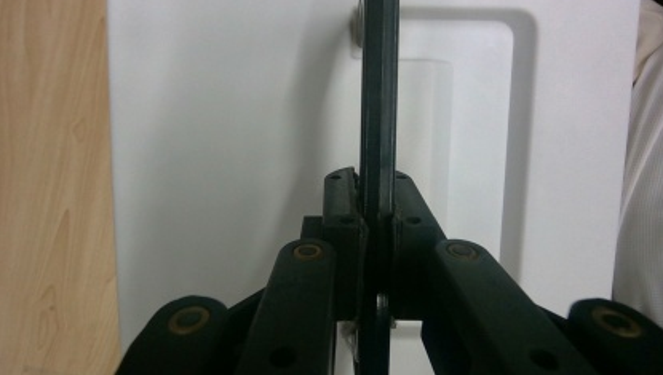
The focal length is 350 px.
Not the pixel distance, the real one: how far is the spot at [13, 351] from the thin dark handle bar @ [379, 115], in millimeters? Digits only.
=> 426
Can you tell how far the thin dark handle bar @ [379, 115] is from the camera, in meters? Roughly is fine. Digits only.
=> 0.08
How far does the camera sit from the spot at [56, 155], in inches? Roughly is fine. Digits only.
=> 12
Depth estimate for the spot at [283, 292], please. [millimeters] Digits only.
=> 61
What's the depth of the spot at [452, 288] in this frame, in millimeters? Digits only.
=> 63
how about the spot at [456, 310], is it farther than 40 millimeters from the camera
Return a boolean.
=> True
